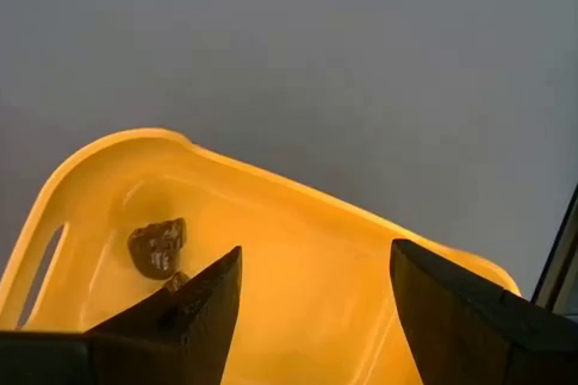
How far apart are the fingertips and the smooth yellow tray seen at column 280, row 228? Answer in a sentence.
The smooth yellow tray seen at column 280, row 228 sits 5.8 cm from the gripper's fingertips.

